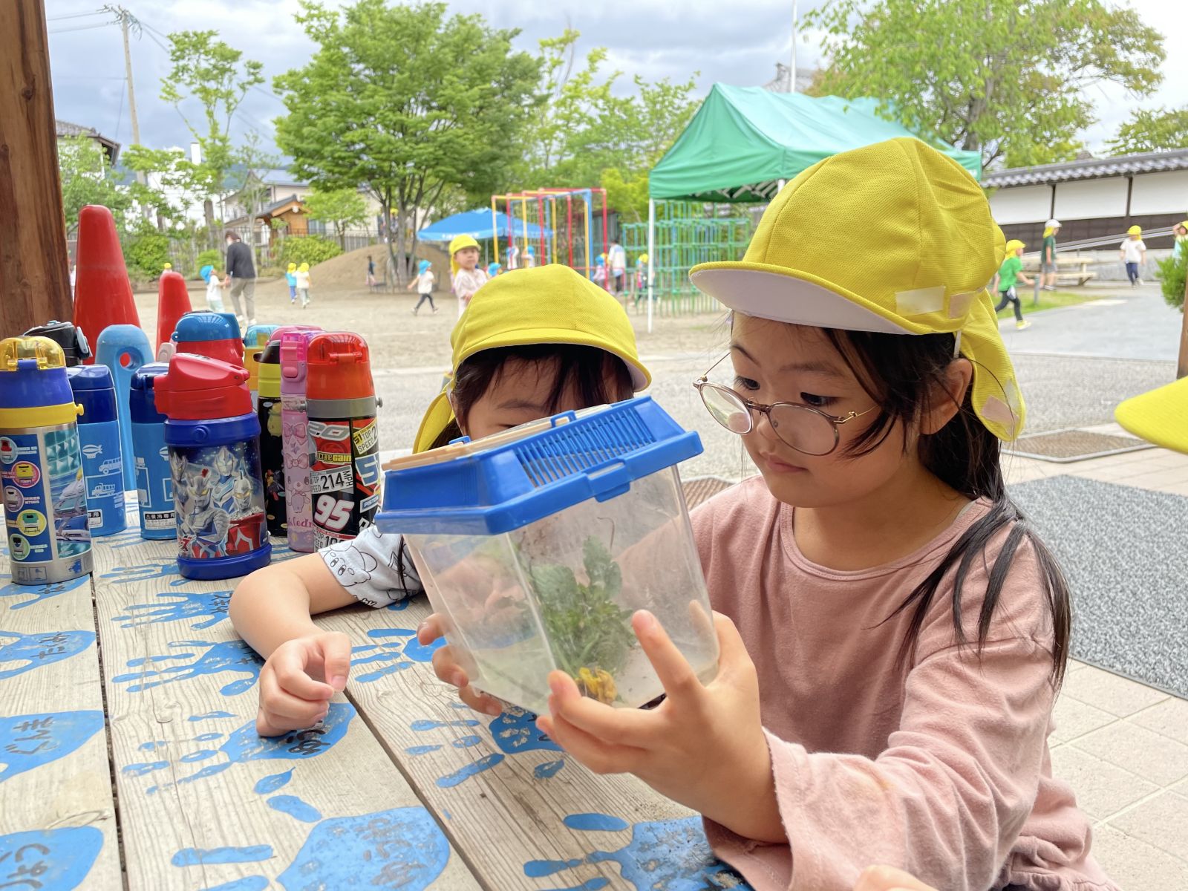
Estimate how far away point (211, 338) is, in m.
2.04
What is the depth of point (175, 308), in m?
2.81
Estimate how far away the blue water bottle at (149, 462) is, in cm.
186.5
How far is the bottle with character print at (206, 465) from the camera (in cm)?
155.1
